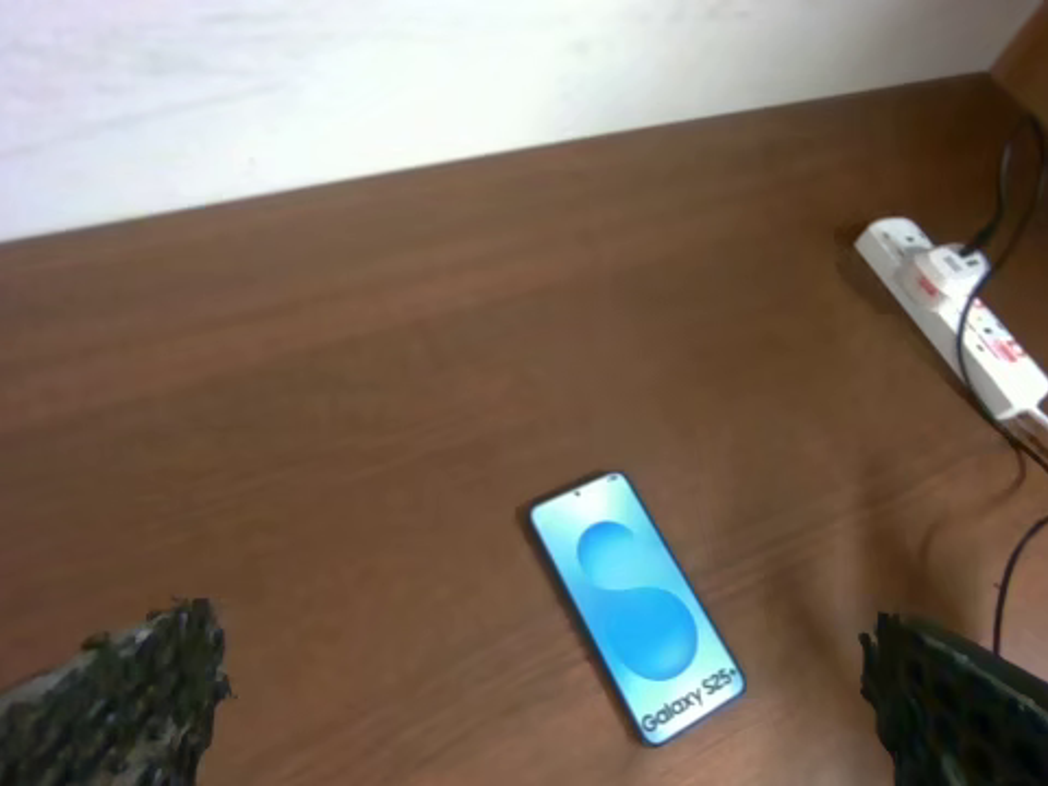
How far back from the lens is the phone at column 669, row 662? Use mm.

About 424 mm.

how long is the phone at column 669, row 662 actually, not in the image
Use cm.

About 15.7 cm.

